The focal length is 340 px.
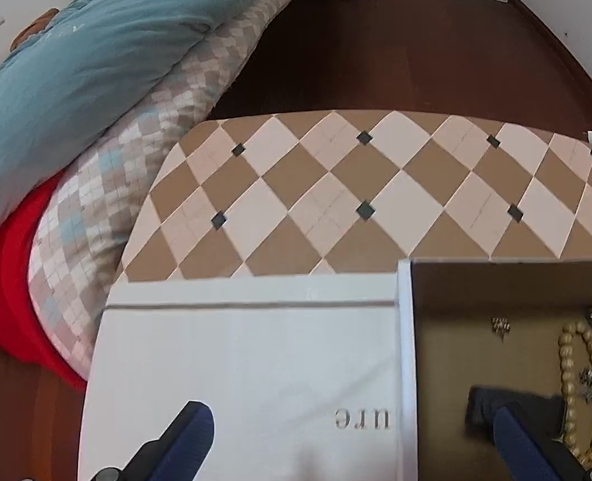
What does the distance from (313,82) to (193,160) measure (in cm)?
96.8

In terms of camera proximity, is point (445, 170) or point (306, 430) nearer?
point (306, 430)

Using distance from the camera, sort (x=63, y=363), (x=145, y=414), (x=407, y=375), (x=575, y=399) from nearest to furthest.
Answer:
(x=407, y=375) < (x=575, y=399) < (x=145, y=414) < (x=63, y=363)

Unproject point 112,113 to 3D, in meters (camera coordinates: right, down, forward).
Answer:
(-0.236, -0.169, 0.371)

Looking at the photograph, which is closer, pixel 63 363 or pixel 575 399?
pixel 575 399

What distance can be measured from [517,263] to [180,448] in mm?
163

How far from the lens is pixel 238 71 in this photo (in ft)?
1.783

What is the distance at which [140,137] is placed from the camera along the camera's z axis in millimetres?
384

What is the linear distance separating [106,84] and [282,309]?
347 millimetres

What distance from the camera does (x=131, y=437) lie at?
0.208 metres

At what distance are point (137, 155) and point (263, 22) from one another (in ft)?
1.499

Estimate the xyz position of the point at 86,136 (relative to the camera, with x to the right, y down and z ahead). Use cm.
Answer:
(-25.6, -13.6, 34.7)

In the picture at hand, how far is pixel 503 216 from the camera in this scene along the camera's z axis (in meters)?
0.233

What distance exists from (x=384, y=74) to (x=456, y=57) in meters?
0.339

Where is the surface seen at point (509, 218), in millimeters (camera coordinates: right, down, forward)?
(165, -24, 232)

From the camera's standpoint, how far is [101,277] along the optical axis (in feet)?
1.034

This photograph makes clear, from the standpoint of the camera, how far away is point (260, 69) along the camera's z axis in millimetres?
1284

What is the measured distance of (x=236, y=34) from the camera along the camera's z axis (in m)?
0.547

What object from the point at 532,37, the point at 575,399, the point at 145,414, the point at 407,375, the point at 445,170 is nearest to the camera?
the point at 407,375

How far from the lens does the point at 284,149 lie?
31.7 centimetres

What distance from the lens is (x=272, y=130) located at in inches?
13.22

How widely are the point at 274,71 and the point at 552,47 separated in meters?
1.311

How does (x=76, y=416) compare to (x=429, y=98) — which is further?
(x=429, y=98)
